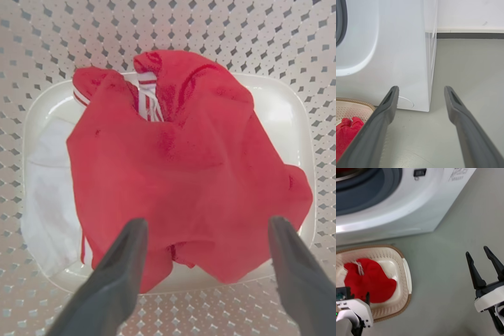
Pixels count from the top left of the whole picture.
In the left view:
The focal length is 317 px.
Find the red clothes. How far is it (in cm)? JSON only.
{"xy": [184, 172], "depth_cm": 18.9}
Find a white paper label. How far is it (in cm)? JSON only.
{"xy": [45, 198], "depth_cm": 27.9}
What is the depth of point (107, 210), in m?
0.193
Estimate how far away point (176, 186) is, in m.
0.185
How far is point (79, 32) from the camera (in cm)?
21.7
